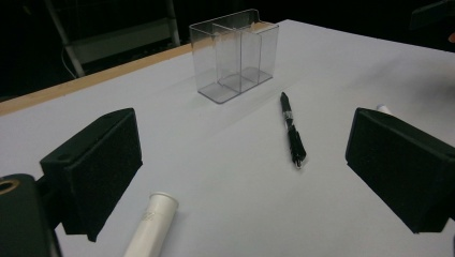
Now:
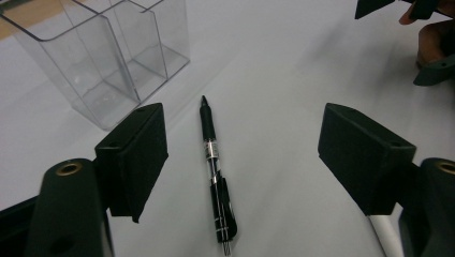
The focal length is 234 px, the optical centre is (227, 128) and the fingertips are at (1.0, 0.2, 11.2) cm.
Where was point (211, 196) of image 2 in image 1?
[288, 137]
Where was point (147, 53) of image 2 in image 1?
[247, 70]
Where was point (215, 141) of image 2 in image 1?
[291, 112]
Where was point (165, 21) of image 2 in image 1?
[266, 44]
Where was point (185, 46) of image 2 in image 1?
[271, 66]
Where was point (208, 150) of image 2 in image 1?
[286, 115]
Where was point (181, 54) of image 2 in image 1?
[267, 73]
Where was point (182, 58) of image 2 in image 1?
[267, 75]
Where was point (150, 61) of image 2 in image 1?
[248, 74]
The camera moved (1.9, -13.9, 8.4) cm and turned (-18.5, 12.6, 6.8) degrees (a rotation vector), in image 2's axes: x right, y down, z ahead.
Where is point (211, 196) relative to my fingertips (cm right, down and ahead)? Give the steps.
Match in image 1: (288, 137)
Lens distortion: small
With the camera's turn undone = (288, 137) rotated by (18.5, -12.6, -6.8) degrees = (232, 56)
Shift in y = 56 - 196 = -140 px
Pixels from centre = 56 - 128 = -72 px
Depth = (focal length · move down - pixels from centre · move ahead) / shift = (234 · (-13.9) - (-72) · 8.4) / (-140) = (-3252.6 - (-604.8)) / (-140) = -2647.8 / (-140) = 18.9 cm
Right of the camera = (x - centre x) · depth / focal length = (211 - 227) · 18.9 / 234 = -1.3 cm
Down from the camera = (y - centre y) · depth / focal length = (196 - 128) · 18.9 / 234 = 5.5 cm
Offset = (right, down, depth) - fingertips = (-1.3, 5.5, 18.9) - (1.0, 0.2, 11.2) = (-2.3, 5.3, 7.7) cm
Is that point where the fingertips would close? no
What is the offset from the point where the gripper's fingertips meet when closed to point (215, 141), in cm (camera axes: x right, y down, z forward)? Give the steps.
Match in image 1: (291, 112)
Lens distortion: small
With the camera's turn undone = (291, 112) rotated by (18.5, -12.6, -6.8) degrees = (234, 28)
Shift in y = 28 - 141 = -113 px
Pixels from centre = 28 - 128 = -100 px
Depth = (focal length · move down - pixels from centre · move ahead) / shift = (234 · (-13.9) - (-100) · 8.4) / (-113) = (-3252.6 - (-840)) / (-113) = -2412.6 / (-113) = 21.4 cm
Right of the camera = (x - centre x) · depth / focal length = (215 - 227) · 21.4 / 234 = -1.1 cm
Down from the camera = (y - centre y) · depth / focal length = (141 - 128) · 21.4 / 234 = 1.2 cm
Offset = (right, down, depth) - fingertips = (-1.1, 1.2, 21.4) - (1.0, 0.2, 11.2) = (-2.1, 1.0, 10.2) cm
Is that point where the fingertips would close? no
